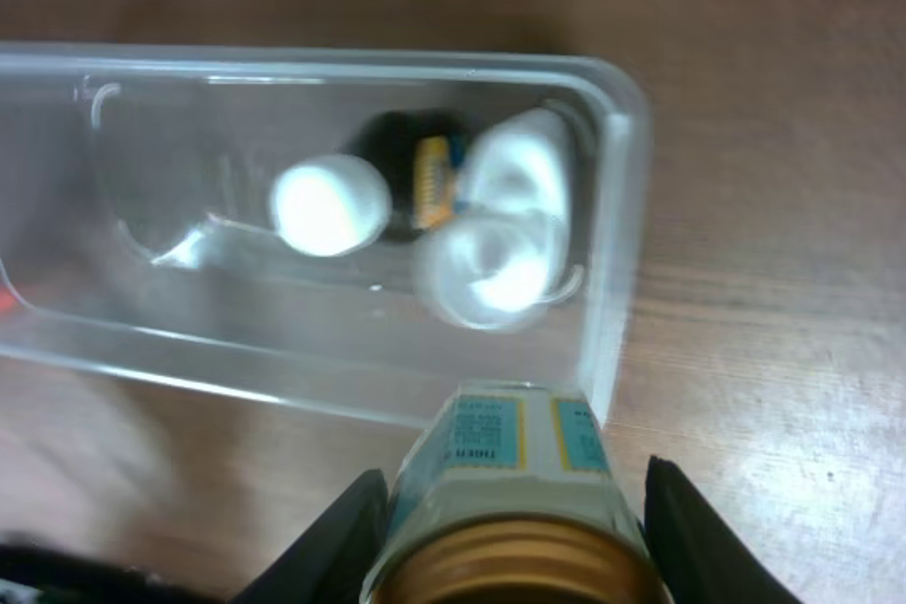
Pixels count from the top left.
From the camera's view, the white bottle near column 490, row 257 is not on which side of the white cap near column 331, row 202: right or left?
Answer: left
If the white cap near column 331, row 202 rolls and bumps the white bottle near column 490, row 257, does the white bottle near column 490, row 257 get pushed left or right as the camera sees it?
Answer: right
